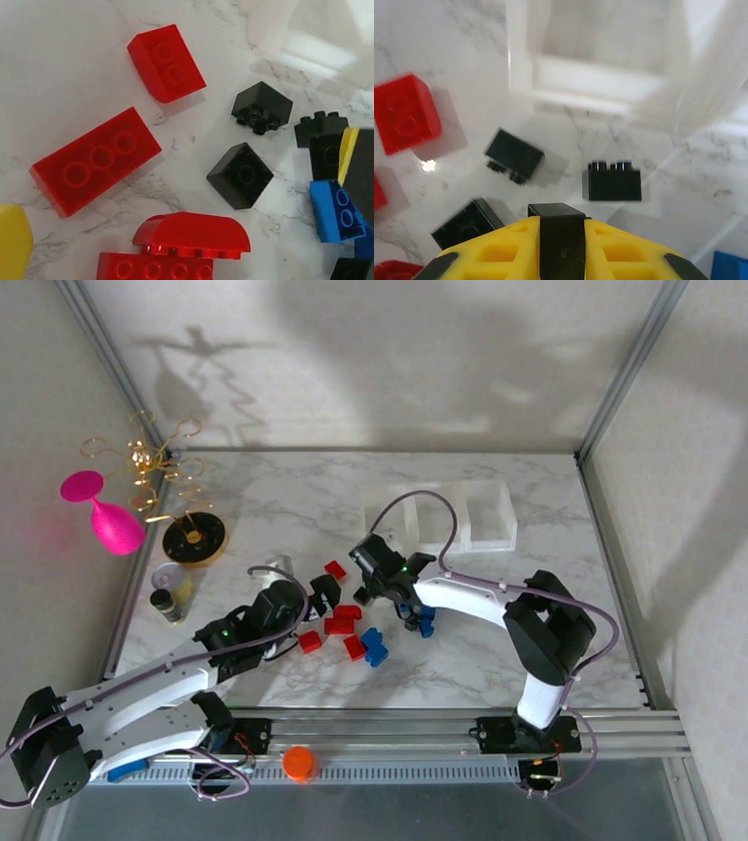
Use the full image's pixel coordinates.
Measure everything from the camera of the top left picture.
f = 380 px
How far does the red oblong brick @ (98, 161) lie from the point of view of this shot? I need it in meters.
Close to 0.214 meters.
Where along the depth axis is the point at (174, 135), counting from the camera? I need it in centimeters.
It's roughly 26.1 centimeters from the lens.
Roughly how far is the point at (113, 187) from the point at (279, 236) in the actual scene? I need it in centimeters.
roughly 13.0 centimeters
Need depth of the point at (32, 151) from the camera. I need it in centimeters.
Approximately 21.8 centimeters.
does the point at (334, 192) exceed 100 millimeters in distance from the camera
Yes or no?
yes
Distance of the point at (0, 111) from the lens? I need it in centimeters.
That's 21.4 centimeters.
